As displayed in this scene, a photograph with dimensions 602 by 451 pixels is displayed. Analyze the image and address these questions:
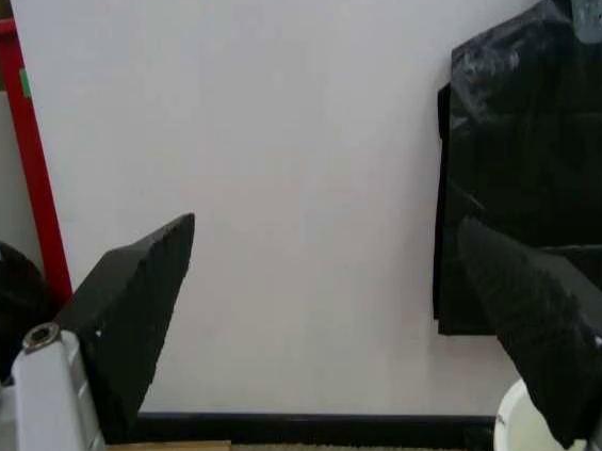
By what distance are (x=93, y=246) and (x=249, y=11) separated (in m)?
0.38

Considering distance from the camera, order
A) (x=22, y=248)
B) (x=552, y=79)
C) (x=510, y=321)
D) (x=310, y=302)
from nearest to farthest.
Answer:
(x=510, y=321) → (x=552, y=79) → (x=310, y=302) → (x=22, y=248)

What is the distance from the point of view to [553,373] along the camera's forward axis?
0.279ft

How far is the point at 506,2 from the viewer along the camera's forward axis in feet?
1.53

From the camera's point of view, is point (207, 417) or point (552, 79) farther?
point (207, 417)

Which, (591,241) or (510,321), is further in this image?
(591,241)

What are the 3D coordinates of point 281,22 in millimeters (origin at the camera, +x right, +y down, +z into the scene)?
(-26, -210, 478)

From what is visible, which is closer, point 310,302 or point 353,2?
point 353,2

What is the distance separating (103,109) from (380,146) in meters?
0.42

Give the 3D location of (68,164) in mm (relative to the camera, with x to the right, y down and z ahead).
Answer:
(-362, -71, 534)

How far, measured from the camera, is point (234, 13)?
0.48 meters

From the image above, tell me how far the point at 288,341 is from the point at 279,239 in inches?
5.56

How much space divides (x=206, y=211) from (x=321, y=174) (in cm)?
18.6

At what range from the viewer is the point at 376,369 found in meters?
0.60

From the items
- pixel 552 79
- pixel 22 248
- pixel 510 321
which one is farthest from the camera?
pixel 22 248

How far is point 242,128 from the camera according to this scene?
51.4 cm

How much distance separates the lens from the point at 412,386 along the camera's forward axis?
61.0cm

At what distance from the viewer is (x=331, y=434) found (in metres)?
0.63

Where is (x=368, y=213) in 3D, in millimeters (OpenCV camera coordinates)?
(106, -13, 539)

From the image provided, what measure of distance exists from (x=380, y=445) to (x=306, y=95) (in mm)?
481

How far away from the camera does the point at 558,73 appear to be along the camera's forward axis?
16.98 inches

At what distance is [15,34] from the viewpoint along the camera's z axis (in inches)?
24.09

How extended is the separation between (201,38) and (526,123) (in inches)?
17.53
